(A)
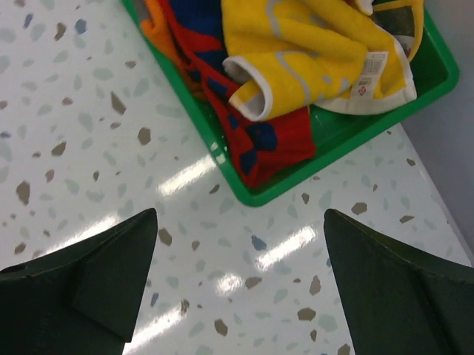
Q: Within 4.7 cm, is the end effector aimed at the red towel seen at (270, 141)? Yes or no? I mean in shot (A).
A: no
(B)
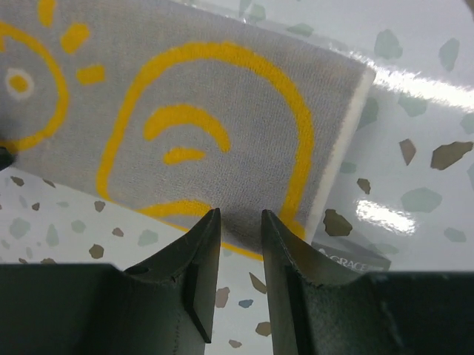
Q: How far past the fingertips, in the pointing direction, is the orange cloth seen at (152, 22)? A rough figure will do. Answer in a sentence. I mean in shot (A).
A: Projected onto the approach axis, the distance from the fingertips to the orange cloth seen at (152, 22) comes to 17 cm.
